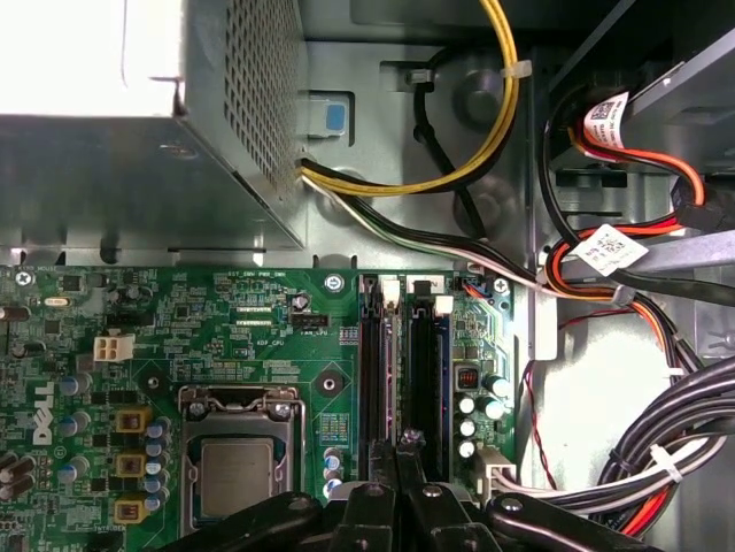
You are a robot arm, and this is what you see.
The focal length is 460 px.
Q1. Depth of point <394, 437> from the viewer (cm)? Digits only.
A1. 18.4

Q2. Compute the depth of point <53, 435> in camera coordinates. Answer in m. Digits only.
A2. 0.191

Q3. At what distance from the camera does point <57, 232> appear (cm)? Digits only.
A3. 15.9

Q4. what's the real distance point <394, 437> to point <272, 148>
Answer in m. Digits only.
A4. 0.122

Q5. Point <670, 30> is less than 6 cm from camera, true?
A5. No

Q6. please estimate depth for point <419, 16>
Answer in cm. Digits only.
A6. 19.4

